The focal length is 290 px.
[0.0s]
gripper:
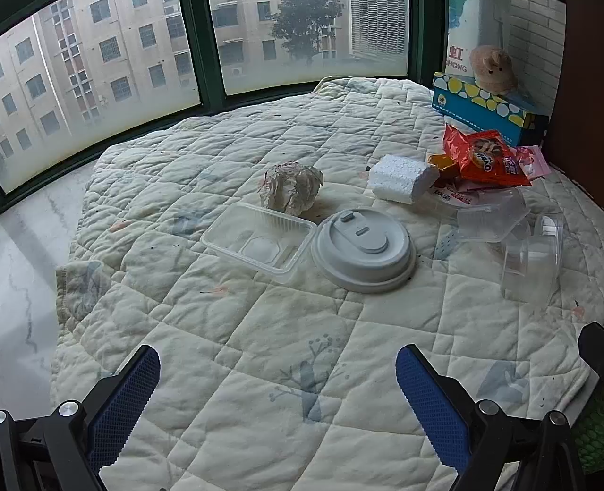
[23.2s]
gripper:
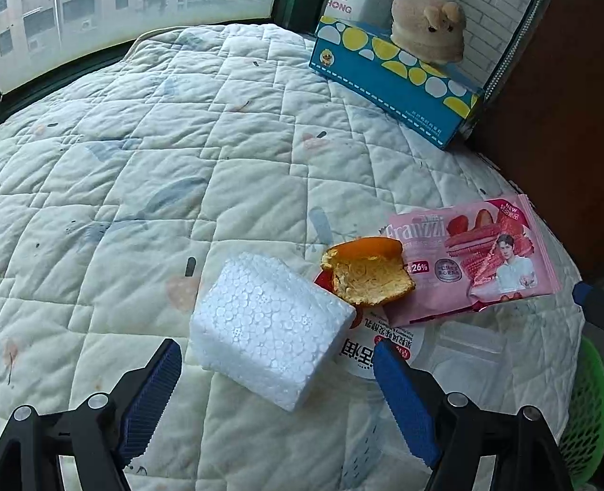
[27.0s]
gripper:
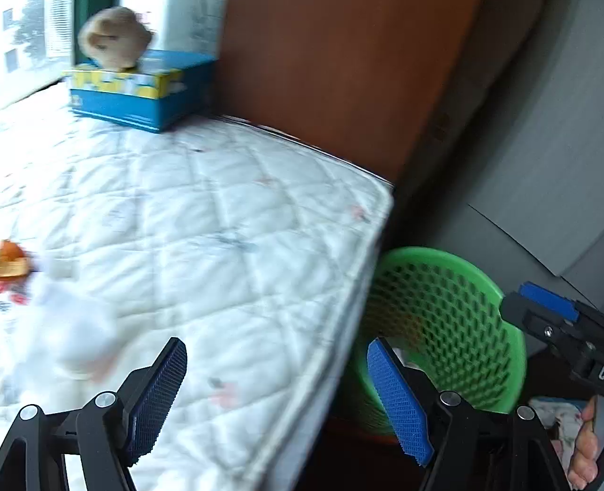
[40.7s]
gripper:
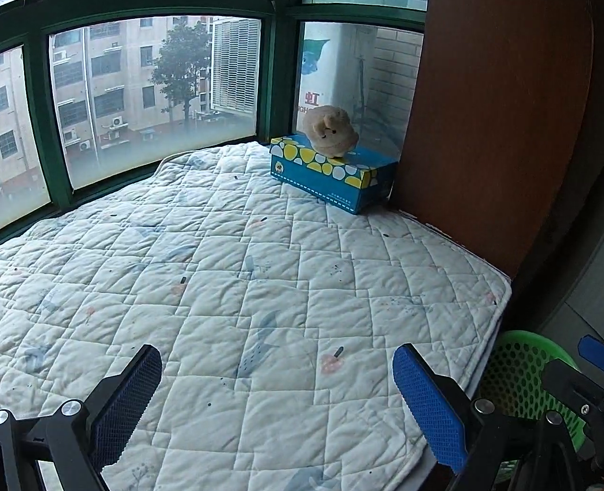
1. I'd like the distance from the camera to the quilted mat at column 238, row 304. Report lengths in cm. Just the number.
32.8
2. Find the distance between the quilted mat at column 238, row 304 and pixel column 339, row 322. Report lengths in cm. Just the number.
11.8
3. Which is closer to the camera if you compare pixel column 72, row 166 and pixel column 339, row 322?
pixel column 339, row 322
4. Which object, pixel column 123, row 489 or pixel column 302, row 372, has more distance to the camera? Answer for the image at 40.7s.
pixel column 302, row 372
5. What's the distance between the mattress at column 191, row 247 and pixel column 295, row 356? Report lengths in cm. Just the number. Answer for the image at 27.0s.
12.5
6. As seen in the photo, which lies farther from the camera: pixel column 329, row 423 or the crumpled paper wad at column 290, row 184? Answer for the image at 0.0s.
crumpled paper wad at column 290, row 184
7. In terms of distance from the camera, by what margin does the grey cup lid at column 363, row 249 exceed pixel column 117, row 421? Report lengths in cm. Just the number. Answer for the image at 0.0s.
16.7
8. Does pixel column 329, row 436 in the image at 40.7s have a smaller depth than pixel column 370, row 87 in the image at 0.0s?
Yes
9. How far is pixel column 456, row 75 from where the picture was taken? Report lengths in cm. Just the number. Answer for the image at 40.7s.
36.8
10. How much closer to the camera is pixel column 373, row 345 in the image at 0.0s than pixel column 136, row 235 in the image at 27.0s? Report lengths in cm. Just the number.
4.0
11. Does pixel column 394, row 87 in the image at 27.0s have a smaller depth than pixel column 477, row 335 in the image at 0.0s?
No
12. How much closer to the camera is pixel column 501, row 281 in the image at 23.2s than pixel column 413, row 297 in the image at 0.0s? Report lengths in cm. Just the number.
6.8
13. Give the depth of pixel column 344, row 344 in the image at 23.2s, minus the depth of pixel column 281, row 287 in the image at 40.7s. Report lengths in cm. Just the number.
-21.9
